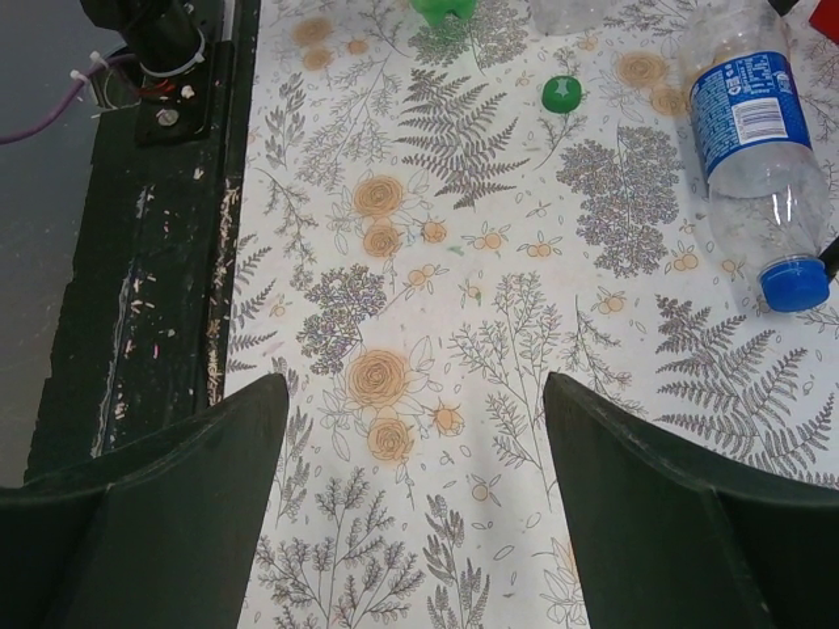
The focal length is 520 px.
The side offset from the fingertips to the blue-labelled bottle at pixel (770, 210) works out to 20.4 cm right.
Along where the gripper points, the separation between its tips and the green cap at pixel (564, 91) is 31.4 cm.
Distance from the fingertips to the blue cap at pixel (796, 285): 25.0 cm.
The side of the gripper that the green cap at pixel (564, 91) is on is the right.
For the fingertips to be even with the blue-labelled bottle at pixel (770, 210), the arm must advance 15.8 cm.
